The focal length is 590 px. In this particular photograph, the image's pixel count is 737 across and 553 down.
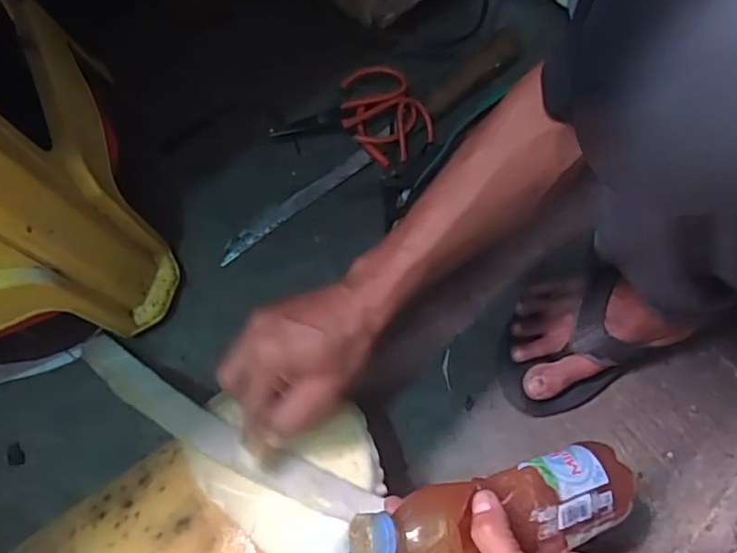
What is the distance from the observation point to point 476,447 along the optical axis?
585 mm

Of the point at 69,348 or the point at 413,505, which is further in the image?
the point at 69,348

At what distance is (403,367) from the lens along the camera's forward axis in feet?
2.010

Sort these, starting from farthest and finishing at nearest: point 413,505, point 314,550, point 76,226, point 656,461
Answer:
point 656,461, point 76,226, point 314,550, point 413,505

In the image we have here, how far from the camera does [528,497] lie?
1.305ft

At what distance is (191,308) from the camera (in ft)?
2.059

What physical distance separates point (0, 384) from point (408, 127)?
1.726ft

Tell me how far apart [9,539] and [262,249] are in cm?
38.0

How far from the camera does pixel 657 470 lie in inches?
22.78

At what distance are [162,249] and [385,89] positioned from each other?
0.314m

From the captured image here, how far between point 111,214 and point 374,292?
0.285 m

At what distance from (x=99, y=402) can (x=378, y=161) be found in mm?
397

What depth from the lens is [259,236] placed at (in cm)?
65.5

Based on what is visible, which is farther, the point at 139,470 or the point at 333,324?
the point at 139,470

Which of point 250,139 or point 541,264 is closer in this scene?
point 541,264

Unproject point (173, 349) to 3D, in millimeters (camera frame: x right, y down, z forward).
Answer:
(-208, 79, 626)

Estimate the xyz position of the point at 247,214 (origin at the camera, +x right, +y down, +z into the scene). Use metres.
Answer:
(-0.138, -0.071, 0.672)

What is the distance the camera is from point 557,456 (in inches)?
16.67

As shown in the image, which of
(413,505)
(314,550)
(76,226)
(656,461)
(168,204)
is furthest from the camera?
(168,204)

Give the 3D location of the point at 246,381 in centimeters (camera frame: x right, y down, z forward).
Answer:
(-8.7, 7.5, 41.7)

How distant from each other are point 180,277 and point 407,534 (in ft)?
1.247

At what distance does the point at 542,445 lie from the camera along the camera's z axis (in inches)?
23.08

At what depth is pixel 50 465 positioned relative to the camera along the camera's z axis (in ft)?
1.932
